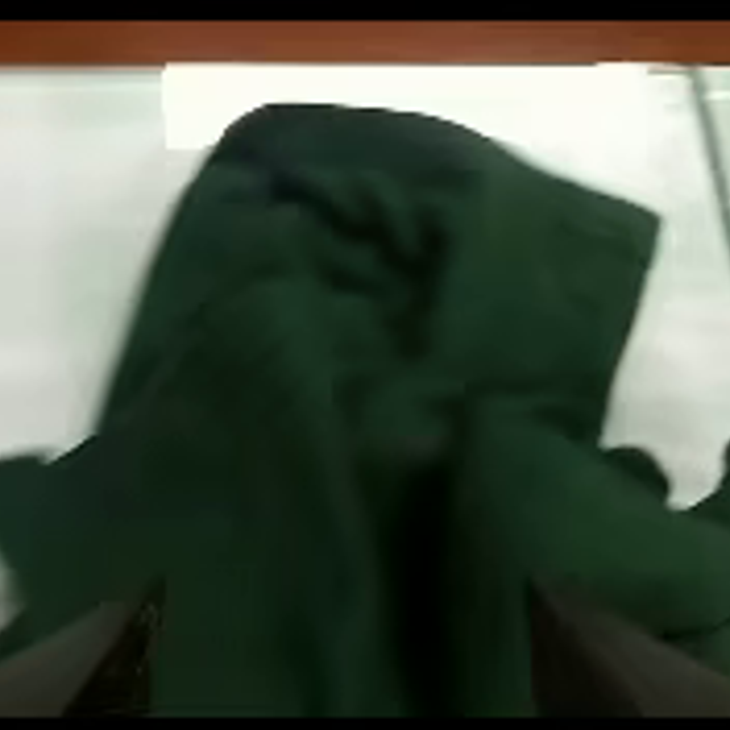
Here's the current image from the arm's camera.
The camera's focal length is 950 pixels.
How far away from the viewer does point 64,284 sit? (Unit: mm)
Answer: ~322 mm
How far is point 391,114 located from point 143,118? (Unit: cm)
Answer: ~9.2 cm
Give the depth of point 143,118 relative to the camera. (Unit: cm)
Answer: ~35.1 cm
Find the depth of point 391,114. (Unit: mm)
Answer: ~361 mm
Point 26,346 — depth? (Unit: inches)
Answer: ~12.3 in
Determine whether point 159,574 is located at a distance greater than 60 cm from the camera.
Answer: No
